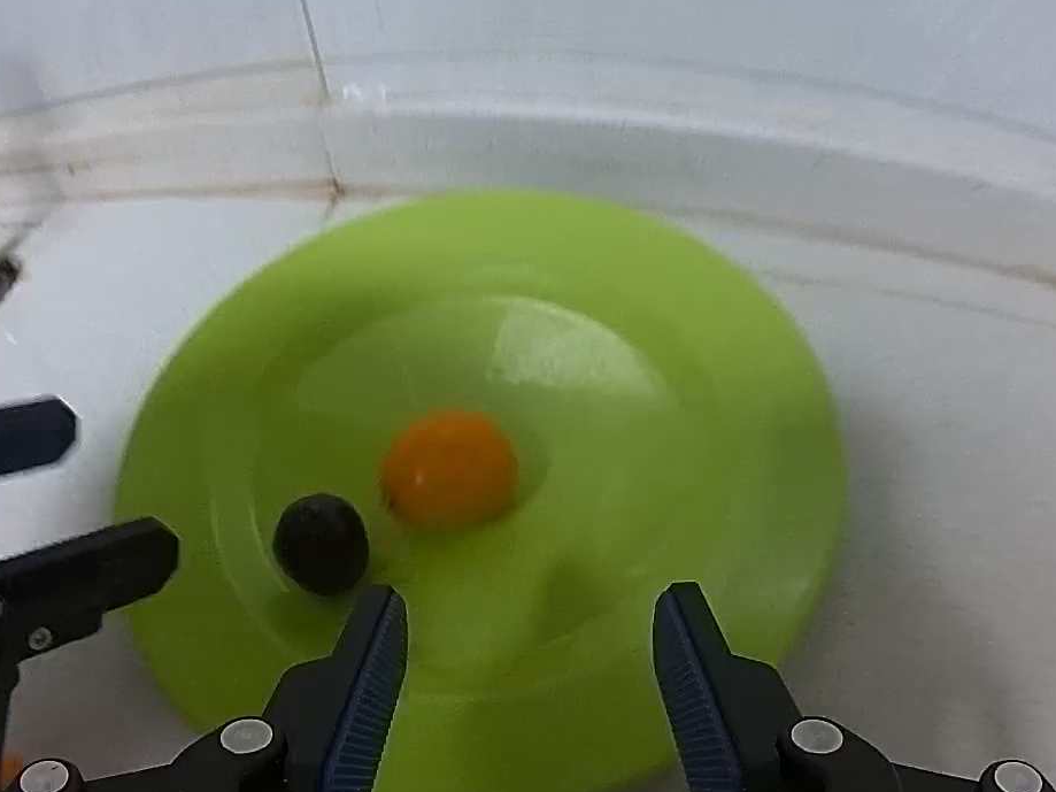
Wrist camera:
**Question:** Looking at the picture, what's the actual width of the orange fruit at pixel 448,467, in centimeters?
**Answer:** Close to 3.9 cm.

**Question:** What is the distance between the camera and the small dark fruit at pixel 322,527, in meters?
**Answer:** Roughly 0.174 m.

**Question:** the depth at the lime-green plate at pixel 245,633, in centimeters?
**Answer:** Around 17.1 cm.

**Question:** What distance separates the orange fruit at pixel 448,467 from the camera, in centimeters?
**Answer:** It's 18.7 cm away.

